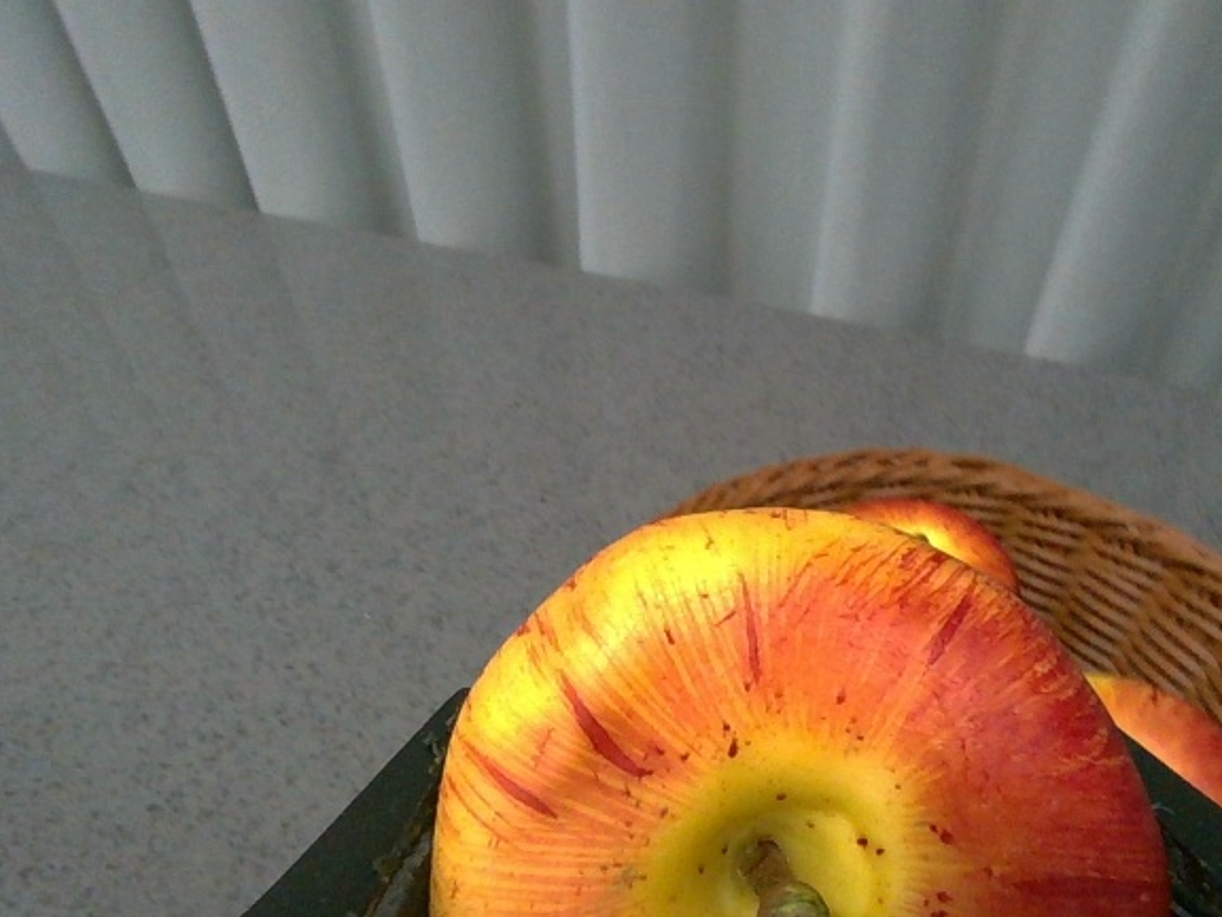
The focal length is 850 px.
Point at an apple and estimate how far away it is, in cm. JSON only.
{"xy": [781, 769], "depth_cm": 6.6}
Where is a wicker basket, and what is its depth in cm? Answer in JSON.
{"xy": [1136, 595], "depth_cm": 28.2}
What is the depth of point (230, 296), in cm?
59.2
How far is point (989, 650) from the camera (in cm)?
6.7
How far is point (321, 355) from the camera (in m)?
0.522
